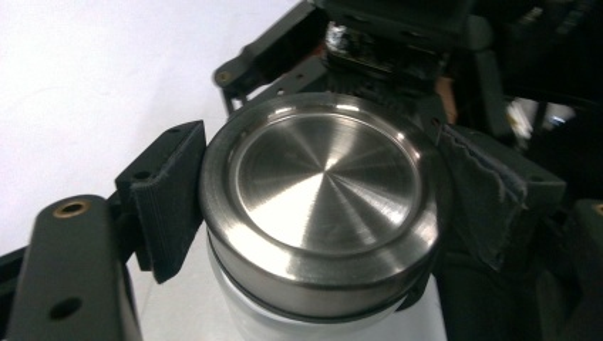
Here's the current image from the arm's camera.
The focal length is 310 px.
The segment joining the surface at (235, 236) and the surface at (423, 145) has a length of 6.1 centimeters.
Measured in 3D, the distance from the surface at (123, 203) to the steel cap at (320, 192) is 4.9 centimeters.
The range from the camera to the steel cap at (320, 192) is 8.5 centimeters.
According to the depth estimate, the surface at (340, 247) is 7.5 centimeters from the camera.
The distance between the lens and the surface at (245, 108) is 10.3 centimeters.
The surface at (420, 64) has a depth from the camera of 11.8 centimeters.
